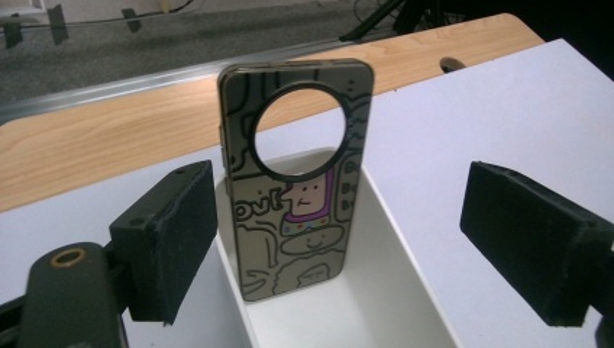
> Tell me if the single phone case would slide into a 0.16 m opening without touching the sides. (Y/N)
Y
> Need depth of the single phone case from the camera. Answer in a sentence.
Looking through the camera, the single phone case is about 0.194 m away.
